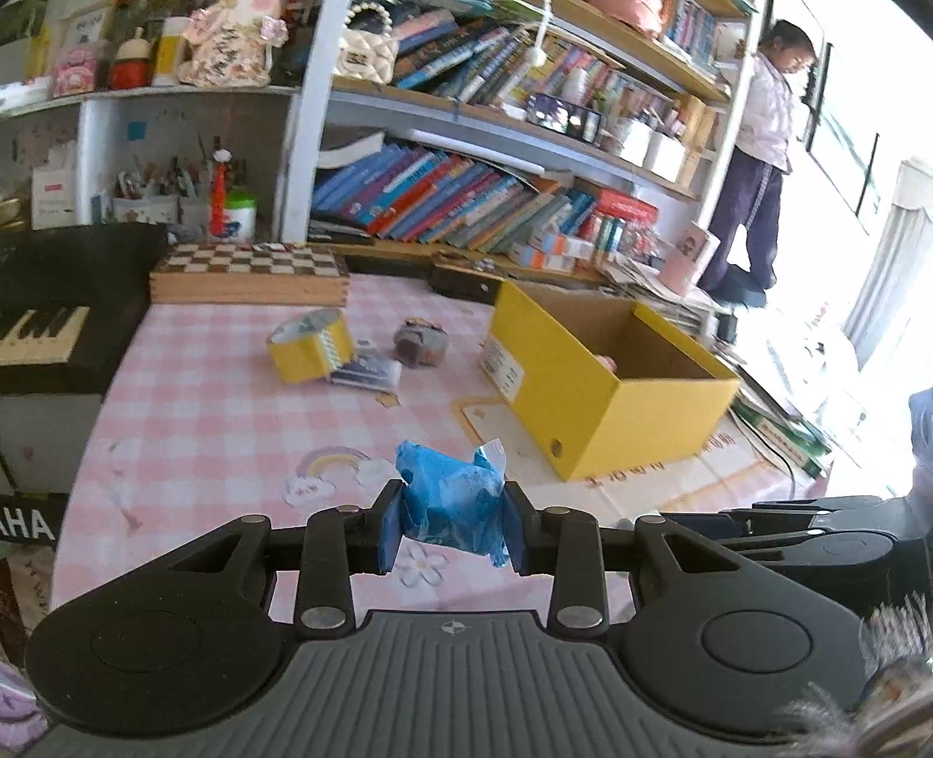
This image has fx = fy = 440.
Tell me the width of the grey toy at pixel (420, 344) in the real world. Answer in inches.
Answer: 2.5
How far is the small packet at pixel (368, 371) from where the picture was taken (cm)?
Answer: 43.1
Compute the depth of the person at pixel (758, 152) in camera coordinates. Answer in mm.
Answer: 984
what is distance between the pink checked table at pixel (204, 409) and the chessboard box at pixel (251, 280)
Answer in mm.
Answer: 236
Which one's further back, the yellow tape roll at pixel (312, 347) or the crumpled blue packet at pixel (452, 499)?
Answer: yellow tape roll
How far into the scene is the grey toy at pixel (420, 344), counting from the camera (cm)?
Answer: 49.1
